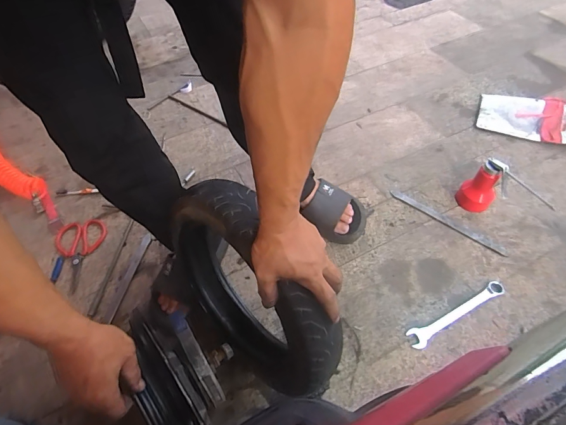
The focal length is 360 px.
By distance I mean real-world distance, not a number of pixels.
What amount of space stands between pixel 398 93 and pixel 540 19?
841 mm

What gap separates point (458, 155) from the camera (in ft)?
3.22

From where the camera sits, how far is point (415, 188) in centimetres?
92.7

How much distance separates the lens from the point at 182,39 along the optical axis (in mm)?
1315

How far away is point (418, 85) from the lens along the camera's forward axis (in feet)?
3.81

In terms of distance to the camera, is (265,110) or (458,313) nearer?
(265,110)

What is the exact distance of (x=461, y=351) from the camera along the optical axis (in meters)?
0.69

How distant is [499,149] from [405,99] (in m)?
0.31

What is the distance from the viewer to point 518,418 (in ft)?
0.43

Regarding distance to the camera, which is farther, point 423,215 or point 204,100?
point 204,100

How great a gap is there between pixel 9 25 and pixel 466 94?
3.771ft

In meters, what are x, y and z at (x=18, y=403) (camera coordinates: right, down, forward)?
(-0.473, 0.340, 0.642)

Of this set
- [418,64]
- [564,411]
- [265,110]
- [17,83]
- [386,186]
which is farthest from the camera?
[418,64]

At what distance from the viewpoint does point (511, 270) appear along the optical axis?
786mm

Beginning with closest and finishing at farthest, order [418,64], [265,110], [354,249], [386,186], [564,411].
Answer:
[564,411]
[265,110]
[354,249]
[386,186]
[418,64]

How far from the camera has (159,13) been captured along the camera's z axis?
133.6 centimetres

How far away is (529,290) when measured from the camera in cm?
77.0

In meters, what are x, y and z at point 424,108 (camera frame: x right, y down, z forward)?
(0.436, -0.318, 1.103)

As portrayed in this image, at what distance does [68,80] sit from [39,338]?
0.32 m

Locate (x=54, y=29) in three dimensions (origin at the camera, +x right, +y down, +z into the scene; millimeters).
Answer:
(-279, -222, 438)

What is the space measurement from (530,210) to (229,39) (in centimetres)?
85.0

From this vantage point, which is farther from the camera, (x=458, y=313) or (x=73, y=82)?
(x=458, y=313)

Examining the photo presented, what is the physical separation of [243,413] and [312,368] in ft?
0.84
